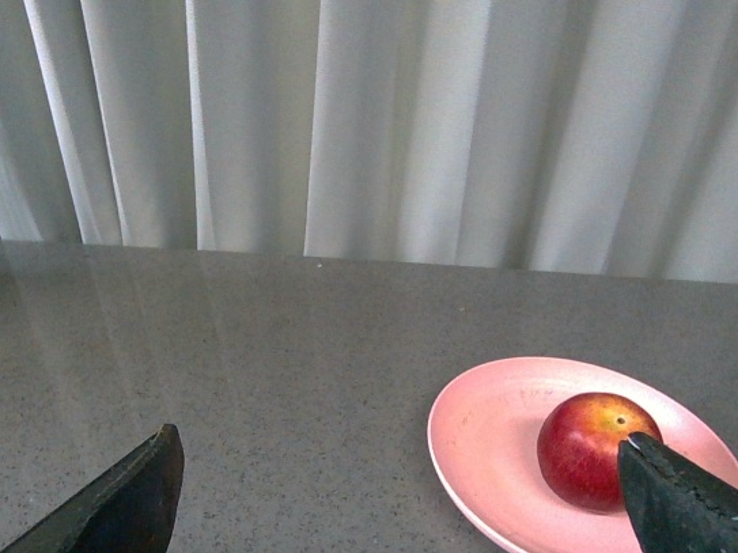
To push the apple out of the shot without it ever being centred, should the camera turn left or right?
left
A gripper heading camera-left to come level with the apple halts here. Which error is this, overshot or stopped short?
overshot
